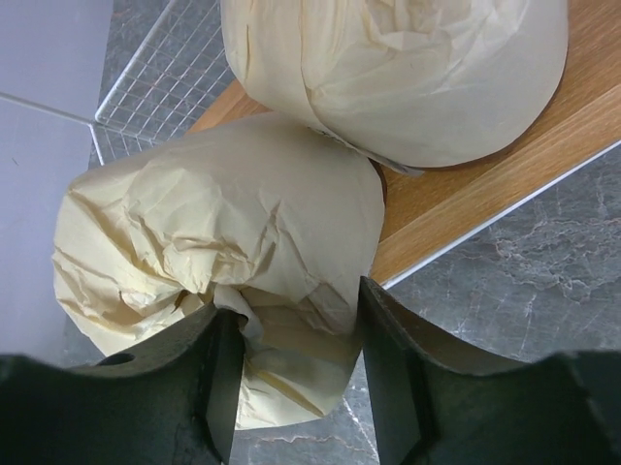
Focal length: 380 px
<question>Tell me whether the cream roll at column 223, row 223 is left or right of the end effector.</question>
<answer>left</answer>
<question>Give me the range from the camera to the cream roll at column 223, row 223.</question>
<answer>around 0.108 meters</answer>
